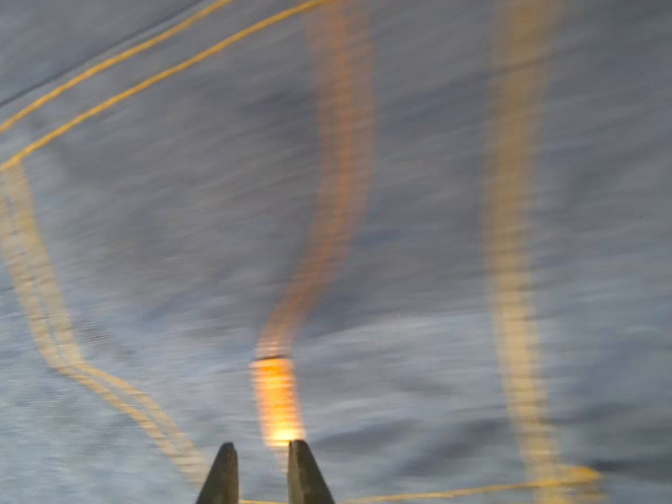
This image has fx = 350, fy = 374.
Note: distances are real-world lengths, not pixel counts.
How far apart, point to point, are the point at 519,401 and the point at 153,52?
Answer:
~6.3 inches
is the point at 153,52 closer than 9 inches to the camera
Answer:
yes
Give the depth of the point at 418,199 relative to the camera.
Answer:
~4.5 inches
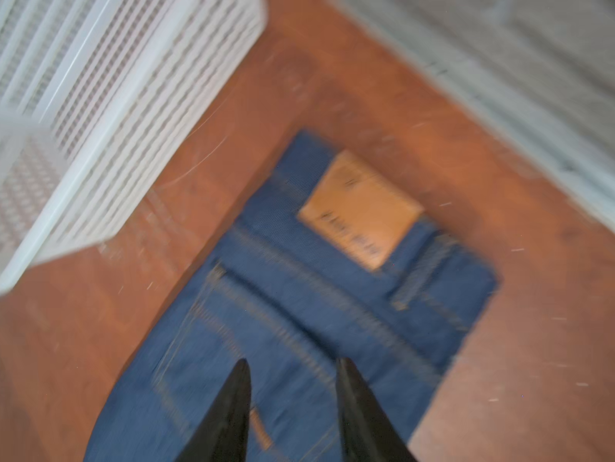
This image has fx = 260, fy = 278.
How far apart, point to point, are the point at 281,139 and the point at 508,222?
Answer:
~7.5 inches
is the point at 508,222 closer than 20 inches to the camera
Answer:
yes
Give the depth of the point at 281,139 relative to the camera.
Answer:
~9.4 inches
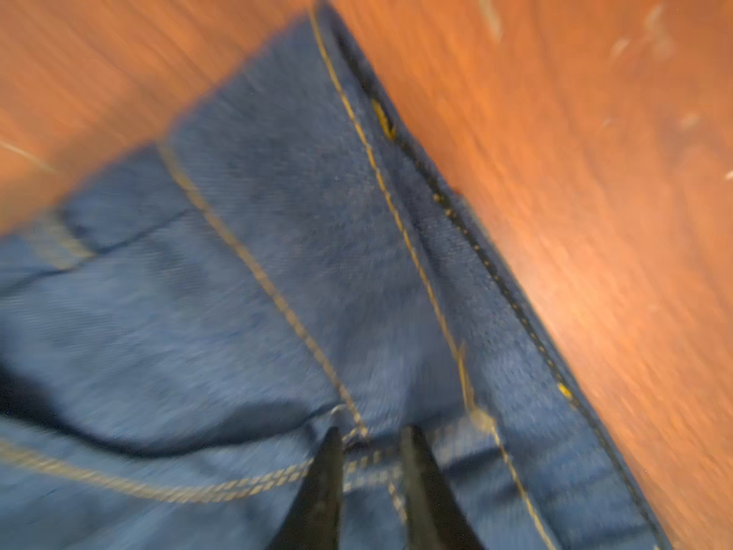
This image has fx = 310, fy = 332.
How far apart, point to point, are the point at 225,298 and the point at 200,421?
Answer:
~1.7 inches
is the point at 225,298 closer than 5 inches to the camera
Answer:
yes
Give the depth of the point at 200,421 relative to the camera.
Answer:
~4.1 inches
